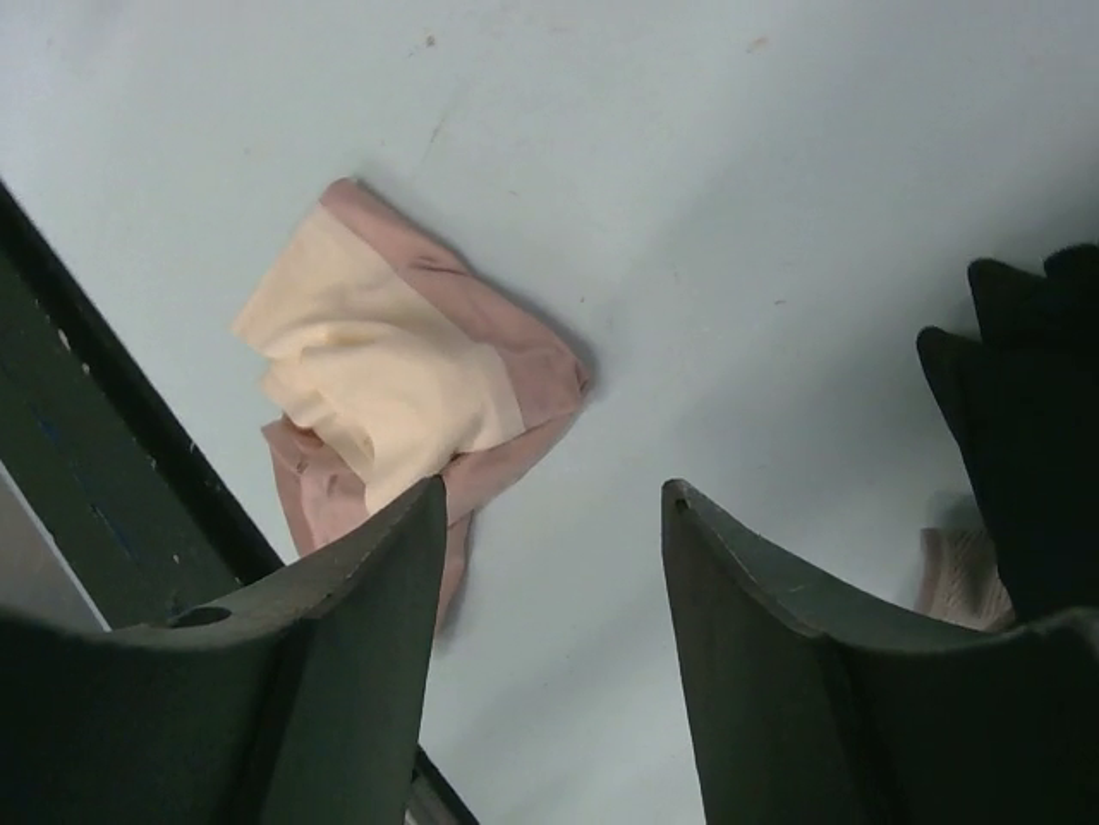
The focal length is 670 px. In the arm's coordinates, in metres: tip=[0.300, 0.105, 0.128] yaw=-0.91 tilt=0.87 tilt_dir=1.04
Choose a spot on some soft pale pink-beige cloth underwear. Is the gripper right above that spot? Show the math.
Soft pale pink-beige cloth underwear: pixel (406, 373)
Going straight down, the gripper lands at: (682, 432)
Error right in the picture ~ -0.093 m
Error up in the picture ~ 0.023 m
Picture right, in the arm's axes = (cos(yaw), sin(yaw)) = (cos(-0.91), sin(-0.91)) = (0.614, -0.790)
Picture up, in the arm's axes = (-sin(yaw), cos(yaw)) = (0.790, 0.614)
Move = error right * picture right + error up * picture up = -0.093 * (0.614, -0.790) + 0.023 * (0.790, 0.614) = (-0.039, 0.088) m
New position = tip + move = (0.300, 0.105) + (-0.039, 0.088) = (0.261, 0.193) m
Distance to move = sqrt((-0.039)**2 + 0.088**2) = 0.096 m
Lined up (within 0.02 m)? 0.096 >= 0.02, so no
